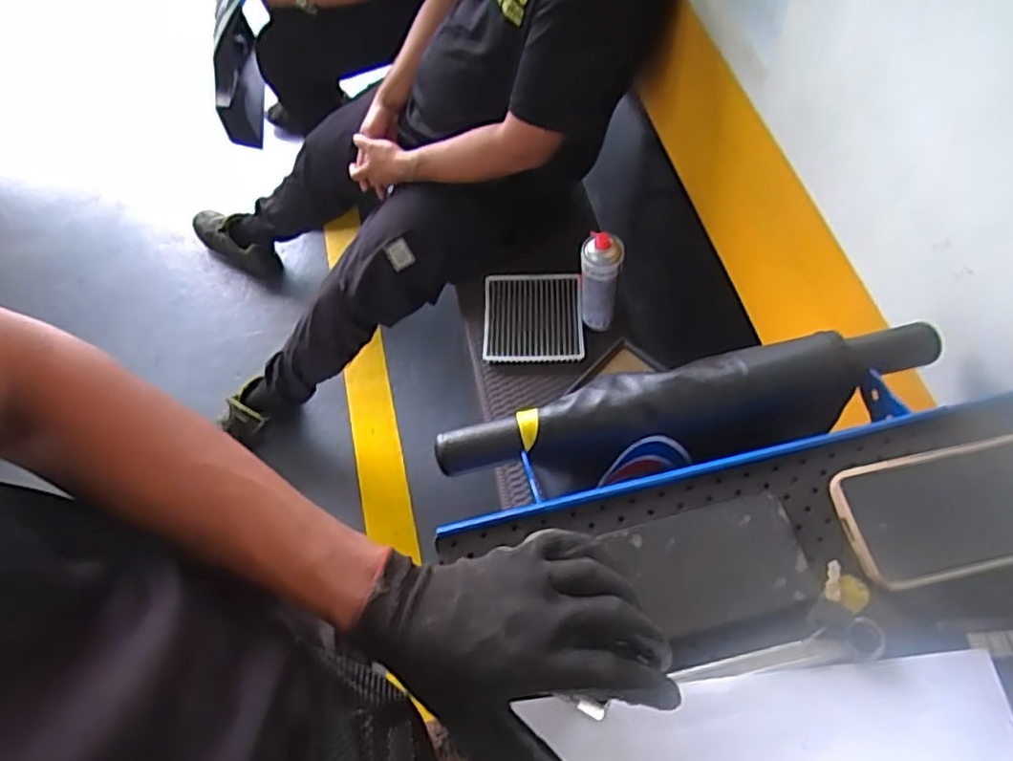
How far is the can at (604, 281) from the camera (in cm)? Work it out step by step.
Opposite edges: (602, 231), (601, 331)
True span ~ 16.8 cm
Span in pixels = sqrt((602 - 601)**2 + (331 - 231)**2) = 100 px
Focal length ~ 660 px
Depth = focal length * true span / span in pixels = 660 * 16.8 / 100 = 110.9 cm
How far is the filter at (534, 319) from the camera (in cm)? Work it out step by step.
Opposite edges: (483, 319), (581, 319)
True span ~ 18.1 cm
Span in pixels = 581 - 483 = 98 px
Depth = focal length * true span / span in pixels = 660 * 18.1 / 98 = 121.9 cm
